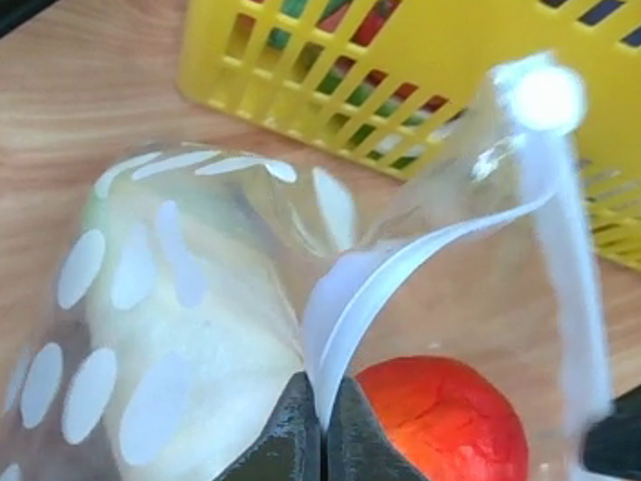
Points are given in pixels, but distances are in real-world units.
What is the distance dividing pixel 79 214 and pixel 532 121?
10.10 inches

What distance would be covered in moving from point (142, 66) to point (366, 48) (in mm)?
149

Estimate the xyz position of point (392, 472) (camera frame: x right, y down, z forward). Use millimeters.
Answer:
(9, 29, 95)

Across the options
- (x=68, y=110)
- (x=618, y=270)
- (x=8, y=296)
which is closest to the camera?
(x=8, y=296)

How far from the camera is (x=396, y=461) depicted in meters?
0.10

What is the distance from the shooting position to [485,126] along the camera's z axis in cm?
19.8

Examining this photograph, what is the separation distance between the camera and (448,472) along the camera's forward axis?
0.687ft

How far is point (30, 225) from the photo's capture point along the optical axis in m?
0.37

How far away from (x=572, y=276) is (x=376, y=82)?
0.587 feet

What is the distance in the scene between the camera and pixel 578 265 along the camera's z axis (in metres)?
0.19

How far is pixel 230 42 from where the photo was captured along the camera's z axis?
34.4 cm

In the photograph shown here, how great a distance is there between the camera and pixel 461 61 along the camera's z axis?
0.31m

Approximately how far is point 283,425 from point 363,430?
1.2 cm

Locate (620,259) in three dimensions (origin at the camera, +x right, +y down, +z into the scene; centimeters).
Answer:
(18.0, 1.2, 46.9)

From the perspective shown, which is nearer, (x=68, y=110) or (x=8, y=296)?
(x=8, y=296)

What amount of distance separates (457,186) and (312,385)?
8.4cm

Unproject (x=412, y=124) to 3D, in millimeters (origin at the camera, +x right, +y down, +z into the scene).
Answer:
(44, -54, 377)

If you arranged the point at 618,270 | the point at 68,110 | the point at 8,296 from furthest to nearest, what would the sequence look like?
1. the point at 618,270
2. the point at 68,110
3. the point at 8,296

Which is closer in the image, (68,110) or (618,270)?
(68,110)

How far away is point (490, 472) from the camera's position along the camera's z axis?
0.702 ft

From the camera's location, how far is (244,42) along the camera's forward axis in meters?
0.34

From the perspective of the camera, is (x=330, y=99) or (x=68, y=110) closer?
(x=330, y=99)

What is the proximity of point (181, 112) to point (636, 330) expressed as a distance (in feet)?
1.00
